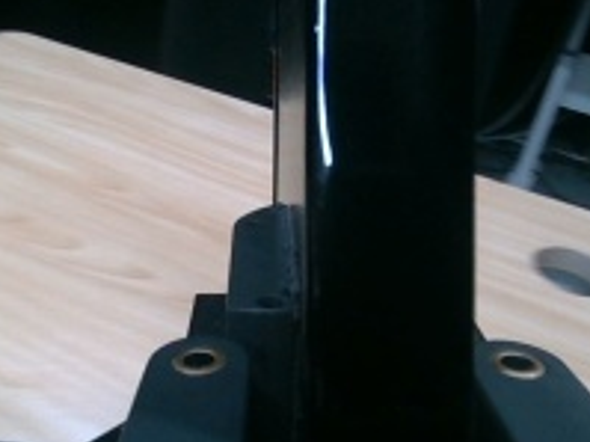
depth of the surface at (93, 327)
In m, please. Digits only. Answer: 0.309
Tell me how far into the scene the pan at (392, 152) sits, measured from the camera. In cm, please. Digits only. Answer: 6.2
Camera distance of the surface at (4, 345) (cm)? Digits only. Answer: 29.2
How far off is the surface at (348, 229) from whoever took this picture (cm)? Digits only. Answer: 6.2
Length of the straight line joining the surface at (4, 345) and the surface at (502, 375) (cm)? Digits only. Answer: 27.2
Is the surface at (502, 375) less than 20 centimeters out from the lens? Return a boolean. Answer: true
